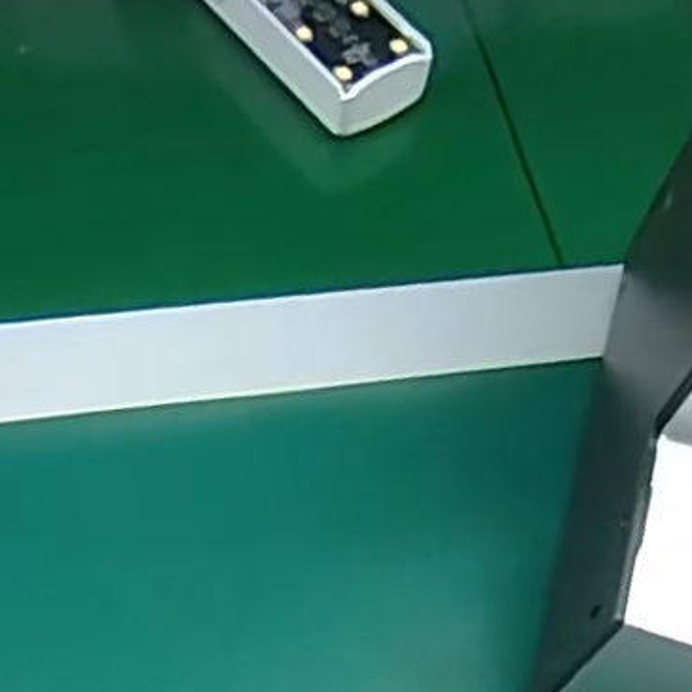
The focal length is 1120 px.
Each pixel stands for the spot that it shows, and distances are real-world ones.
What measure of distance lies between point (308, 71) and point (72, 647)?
9.26 inches

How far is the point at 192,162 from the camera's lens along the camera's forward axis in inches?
29.53

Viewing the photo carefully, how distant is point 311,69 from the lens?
447mm

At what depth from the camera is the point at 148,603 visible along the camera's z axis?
36.4 cm

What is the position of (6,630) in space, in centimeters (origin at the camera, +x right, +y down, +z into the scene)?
(-11.0, 9.2, 34.7)

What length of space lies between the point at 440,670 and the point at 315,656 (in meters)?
0.041

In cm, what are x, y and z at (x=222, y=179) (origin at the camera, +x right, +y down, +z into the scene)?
(-8.2, -10.6, 75.4)

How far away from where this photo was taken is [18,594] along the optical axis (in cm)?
35.6

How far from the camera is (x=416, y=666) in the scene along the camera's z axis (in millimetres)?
344

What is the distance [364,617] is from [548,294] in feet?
0.446

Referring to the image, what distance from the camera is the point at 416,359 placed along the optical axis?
0.410 meters

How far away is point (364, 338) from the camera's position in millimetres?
415

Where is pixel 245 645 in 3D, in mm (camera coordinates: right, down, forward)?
(-33, 98, 356)

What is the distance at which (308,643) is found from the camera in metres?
0.356

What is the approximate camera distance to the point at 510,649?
1.112ft
